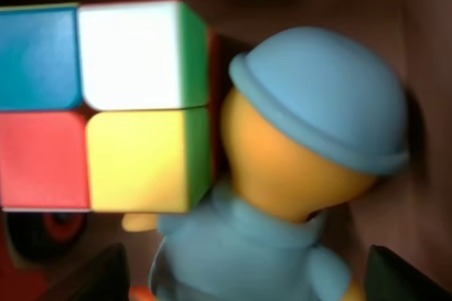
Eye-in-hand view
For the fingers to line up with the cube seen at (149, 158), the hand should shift 1 in left.
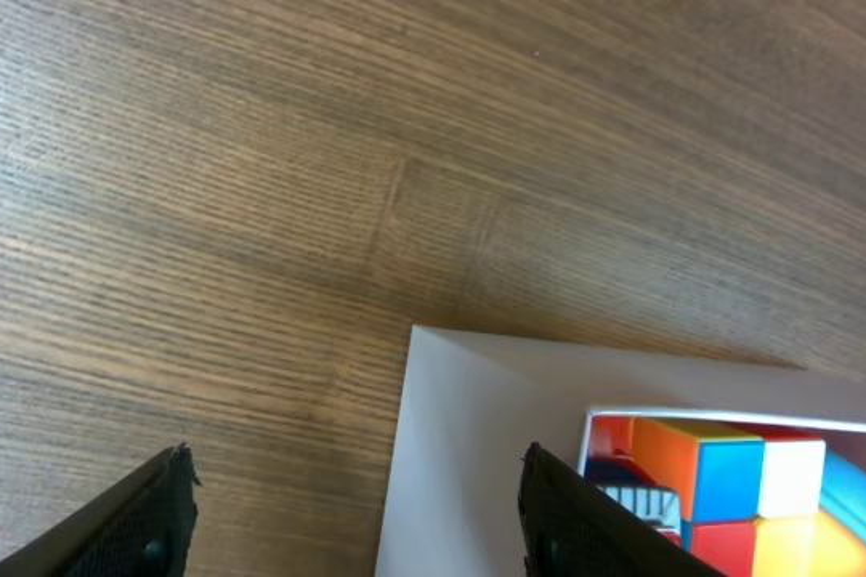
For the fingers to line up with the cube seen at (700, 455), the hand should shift 4 in right.
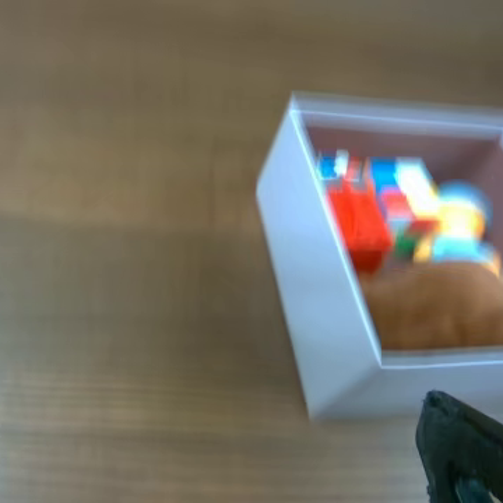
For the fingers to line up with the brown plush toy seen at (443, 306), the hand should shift 6 in right.
